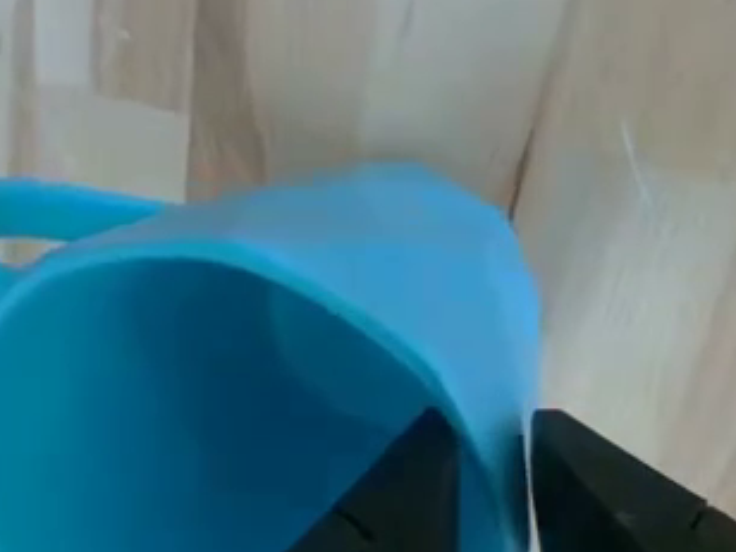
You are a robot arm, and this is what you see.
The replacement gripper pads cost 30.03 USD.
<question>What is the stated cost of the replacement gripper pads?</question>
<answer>The replacement gripper pads cost 30.03 USD.</answer>
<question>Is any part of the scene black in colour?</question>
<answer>Yes, the gripper fingers are.</answer>
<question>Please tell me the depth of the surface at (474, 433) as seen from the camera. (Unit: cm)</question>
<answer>9 centimeters</answer>
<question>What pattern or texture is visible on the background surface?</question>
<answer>Light wood grain</answer>
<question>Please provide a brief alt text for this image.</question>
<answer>A robotic gripper holds the rim of a blue cup over a wooden surface.</answer>
